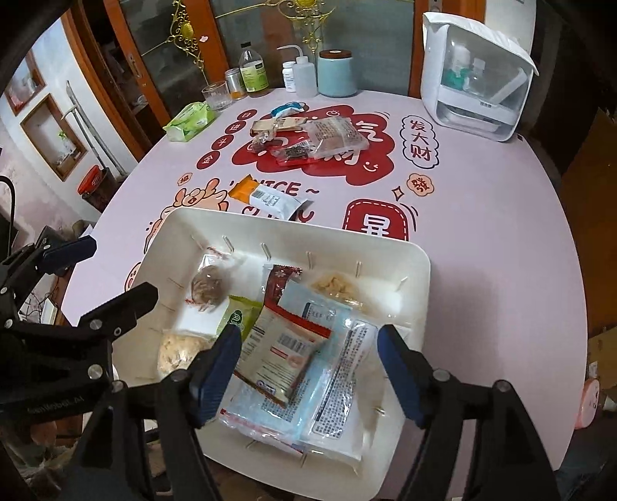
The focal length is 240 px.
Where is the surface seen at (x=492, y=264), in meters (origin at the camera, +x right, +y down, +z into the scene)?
(0.272, -0.002, 0.274)

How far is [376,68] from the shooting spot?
19.70 inches

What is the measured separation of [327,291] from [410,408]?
18.6 cm

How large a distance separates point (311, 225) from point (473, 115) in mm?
510

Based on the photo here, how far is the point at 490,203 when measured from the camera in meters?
0.322

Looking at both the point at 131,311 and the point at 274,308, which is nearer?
the point at 131,311

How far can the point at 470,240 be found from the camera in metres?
0.296

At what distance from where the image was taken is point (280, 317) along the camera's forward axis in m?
0.207

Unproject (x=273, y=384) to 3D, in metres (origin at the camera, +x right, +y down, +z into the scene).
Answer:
(-0.030, 0.098, 0.175)

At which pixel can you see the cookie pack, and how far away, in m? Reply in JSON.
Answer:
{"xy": [285, 343], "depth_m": 0.191}

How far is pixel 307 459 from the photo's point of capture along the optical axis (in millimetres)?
185

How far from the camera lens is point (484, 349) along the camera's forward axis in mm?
226

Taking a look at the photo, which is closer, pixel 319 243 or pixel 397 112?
pixel 319 243

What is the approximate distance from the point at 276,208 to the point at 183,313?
0.203 meters

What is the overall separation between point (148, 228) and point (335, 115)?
48.4 centimetres

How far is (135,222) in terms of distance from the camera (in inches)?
15.71

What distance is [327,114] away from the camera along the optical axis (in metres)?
0.482

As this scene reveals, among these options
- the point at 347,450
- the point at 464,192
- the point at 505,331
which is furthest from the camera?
the point at 464,192

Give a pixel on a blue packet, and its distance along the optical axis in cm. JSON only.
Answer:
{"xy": [339, 370], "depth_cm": 18.1}
